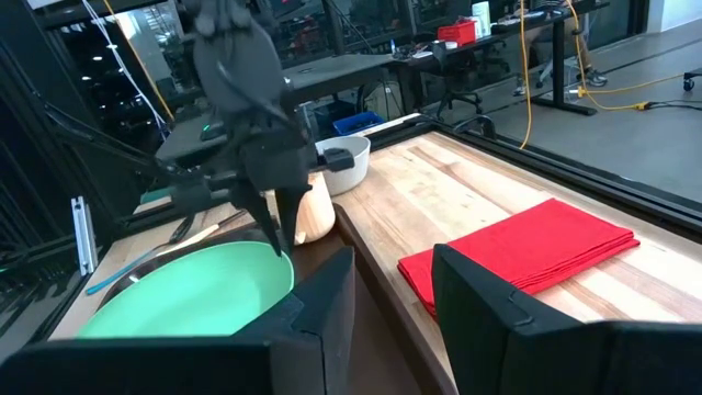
1. Which side of the frame, left or right, is free of the red napkin at (552,240)? Return JSON.
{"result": "left"}
2. What sign is the red napkin at (552,240)'s horizontal offset from centre if rightward counts as positive, positive or negative? Return JSON.
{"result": "positive"}
